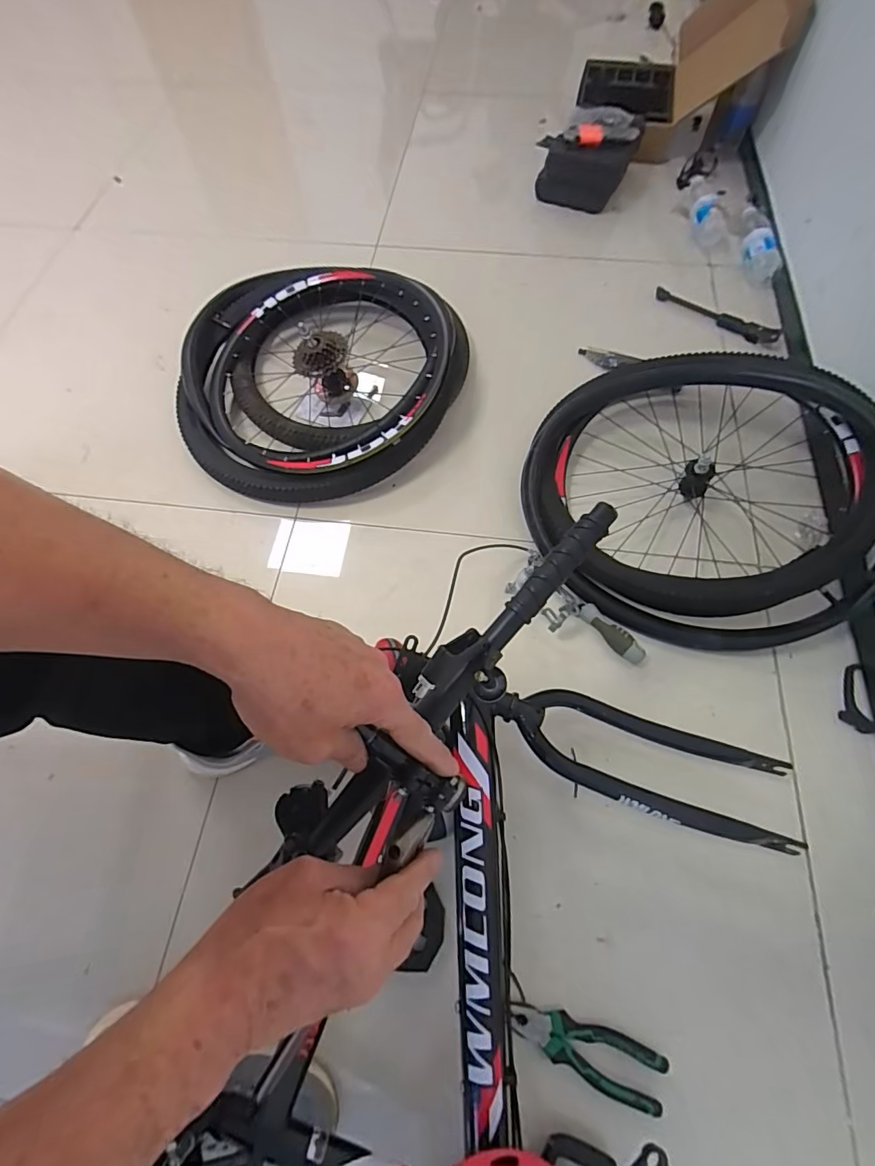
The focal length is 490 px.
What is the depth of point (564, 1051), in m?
0.54
